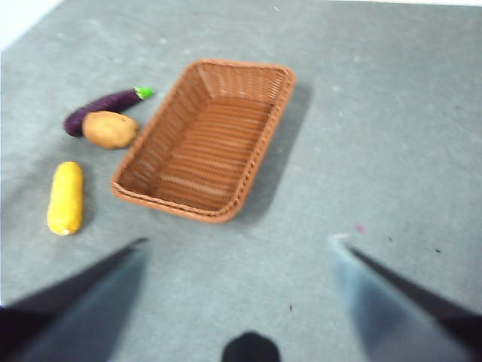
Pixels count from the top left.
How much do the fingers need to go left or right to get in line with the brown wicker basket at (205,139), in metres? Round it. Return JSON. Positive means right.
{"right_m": -0.07}
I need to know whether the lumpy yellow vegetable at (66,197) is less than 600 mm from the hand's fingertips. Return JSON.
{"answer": true}
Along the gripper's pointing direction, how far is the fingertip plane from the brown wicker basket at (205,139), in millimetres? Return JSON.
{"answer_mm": 426}
